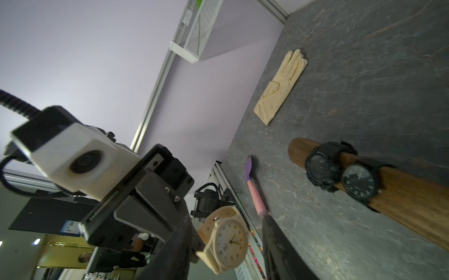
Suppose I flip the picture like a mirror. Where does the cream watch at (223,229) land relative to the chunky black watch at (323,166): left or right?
Right
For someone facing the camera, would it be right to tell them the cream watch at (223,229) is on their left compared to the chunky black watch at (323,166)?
No
